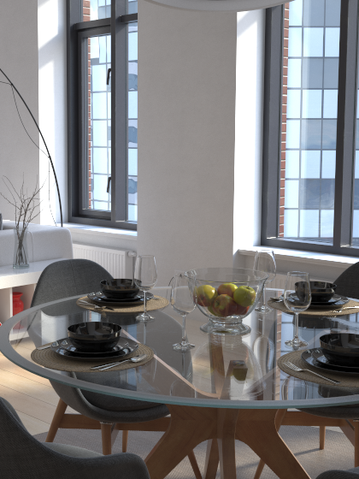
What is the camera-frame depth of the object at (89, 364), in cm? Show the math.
Edge pixels: (30, 357), (153, 356)
True size parallel to the image plane ≈ 36.1 cm
Size in the image = √((153 - 30)² + (357 - 356)²) = 123 px
Focal length ≈ 760 px
Depth = focal length × true size / size in the image = 760 × 36.1 / 123 = 223.1 cm
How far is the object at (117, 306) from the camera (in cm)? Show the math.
Edge pixels: (77, 303), (169, 303)
True size parallel to the image plane ≈ 35.7 cm
Size in the image = 169 - 77 = 92 px
Depth = focal length × true size / size in the image = 760 × 35.7 / 92 = 294.9 cm
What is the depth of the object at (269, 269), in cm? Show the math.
Edge pixels: (264, 249), (264, 311)
True size parallel to the image plane ≈ 22.8 cm
Size in the image = 311 - 249 = 62 px
Depth = focal length × true size / size in the image = 760 × 22.8 / 62 = 279.5 cm
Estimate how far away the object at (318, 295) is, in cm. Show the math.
Edge pixels: (295, 285), (347, 300)
True size parallel to the image plane ≈ 20.8 cm
Size in the image = √((347 - 295)² + (300 - 285)²) = 54 px
Depth = focal length × true size / size in the image = 760 × 20.8 / 54 = 292.7 cm
